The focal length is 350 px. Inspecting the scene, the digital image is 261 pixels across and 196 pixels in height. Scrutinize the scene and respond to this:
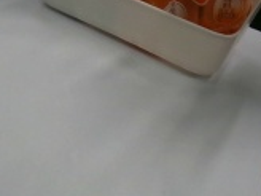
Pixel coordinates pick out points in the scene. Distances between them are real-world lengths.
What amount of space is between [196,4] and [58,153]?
0.20 m

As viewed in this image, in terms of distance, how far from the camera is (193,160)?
0.835 ft

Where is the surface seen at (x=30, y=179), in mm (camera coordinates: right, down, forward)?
(-59, 48, 201)

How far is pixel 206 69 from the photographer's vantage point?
343mm

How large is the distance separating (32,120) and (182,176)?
11.1cm

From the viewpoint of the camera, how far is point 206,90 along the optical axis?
0.34m

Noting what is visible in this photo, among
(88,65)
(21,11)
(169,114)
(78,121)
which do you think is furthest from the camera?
(21,11)

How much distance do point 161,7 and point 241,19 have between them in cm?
7.5

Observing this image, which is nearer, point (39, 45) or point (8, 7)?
point (39, 45)

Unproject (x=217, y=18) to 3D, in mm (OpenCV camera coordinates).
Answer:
(80, -74, 329)

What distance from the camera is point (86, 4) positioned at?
14.15 inches

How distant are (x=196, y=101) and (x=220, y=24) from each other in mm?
76

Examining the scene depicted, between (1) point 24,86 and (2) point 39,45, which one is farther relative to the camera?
(2) point 39,45

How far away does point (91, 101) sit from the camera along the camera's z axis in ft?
0.91

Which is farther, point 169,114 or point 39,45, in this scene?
point 39,45

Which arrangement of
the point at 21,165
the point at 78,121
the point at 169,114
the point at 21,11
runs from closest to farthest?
the point at 21,165, the point at 78,121, the point at 169,114, the point at 21,11

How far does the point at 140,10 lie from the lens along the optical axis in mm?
333

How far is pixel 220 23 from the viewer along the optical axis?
330mm

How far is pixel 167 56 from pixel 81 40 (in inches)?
3.49

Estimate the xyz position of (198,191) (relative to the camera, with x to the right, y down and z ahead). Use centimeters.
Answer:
(4.5, 6.3, 23.1)

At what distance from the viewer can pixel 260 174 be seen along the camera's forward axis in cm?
26.2

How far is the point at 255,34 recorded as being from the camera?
49.7cm

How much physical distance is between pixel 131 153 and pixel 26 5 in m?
0.23
